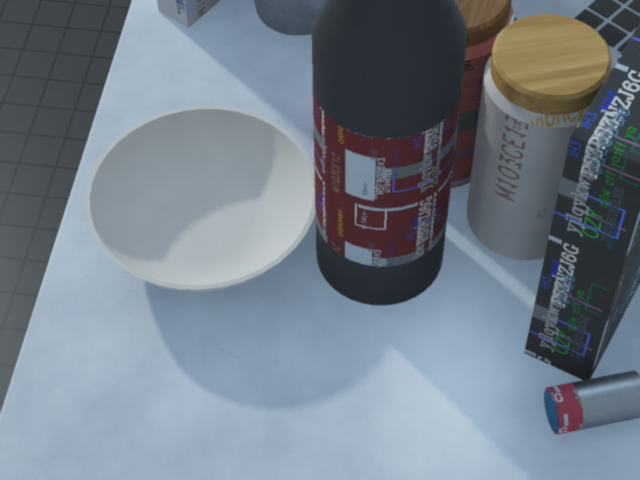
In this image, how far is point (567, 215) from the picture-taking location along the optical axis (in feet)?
2.156

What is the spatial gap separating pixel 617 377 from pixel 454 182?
0.545ft

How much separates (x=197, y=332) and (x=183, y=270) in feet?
0.139

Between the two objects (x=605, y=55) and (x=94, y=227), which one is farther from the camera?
(x=94, y=227)

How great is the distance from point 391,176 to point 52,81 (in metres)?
1.513

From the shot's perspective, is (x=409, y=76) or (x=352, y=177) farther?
(x=352, y=177)

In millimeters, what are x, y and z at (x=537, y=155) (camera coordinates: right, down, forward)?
(116, -45, 721)

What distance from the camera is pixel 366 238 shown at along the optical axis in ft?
2.417

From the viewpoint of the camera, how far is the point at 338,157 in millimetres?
693

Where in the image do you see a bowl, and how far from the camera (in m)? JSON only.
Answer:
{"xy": [201, 198], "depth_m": 0.831}

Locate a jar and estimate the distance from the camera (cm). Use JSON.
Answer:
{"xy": [530, 128], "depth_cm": 70.6}

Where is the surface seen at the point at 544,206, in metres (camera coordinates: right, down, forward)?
(0.126, -0.019, 0.757)

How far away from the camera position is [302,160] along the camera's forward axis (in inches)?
31.99

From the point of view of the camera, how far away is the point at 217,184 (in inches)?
32.97

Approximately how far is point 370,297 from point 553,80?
17.1 cm

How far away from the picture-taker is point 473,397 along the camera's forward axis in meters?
0.752

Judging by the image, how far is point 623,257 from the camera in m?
0.659

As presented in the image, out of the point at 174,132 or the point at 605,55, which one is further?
the point at 174,132

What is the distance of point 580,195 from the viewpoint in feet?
2.104
